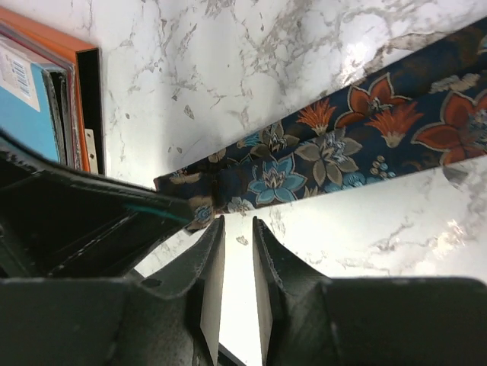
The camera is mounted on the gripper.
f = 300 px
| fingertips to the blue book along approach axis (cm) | 14 |
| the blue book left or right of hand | left |
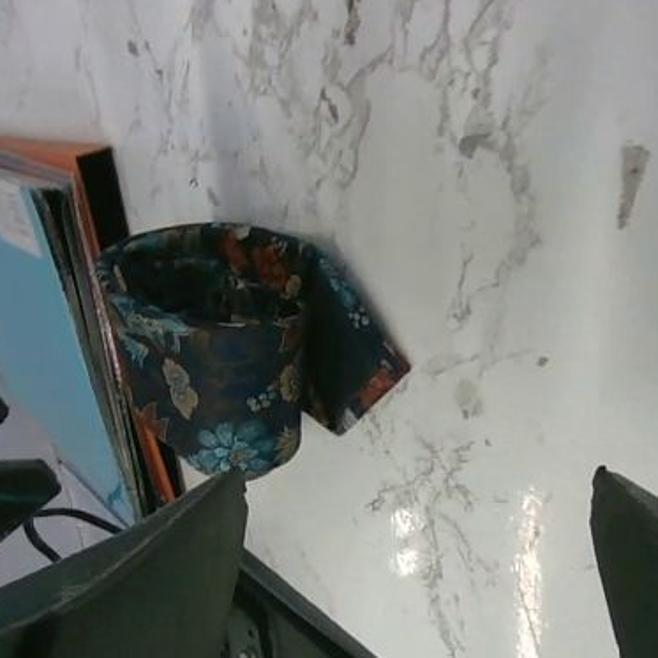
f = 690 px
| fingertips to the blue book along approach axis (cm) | 26 |
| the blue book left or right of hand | left |
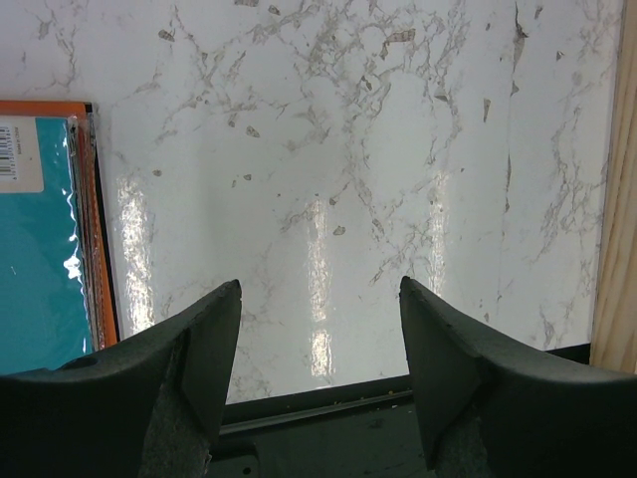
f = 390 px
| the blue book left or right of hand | left |
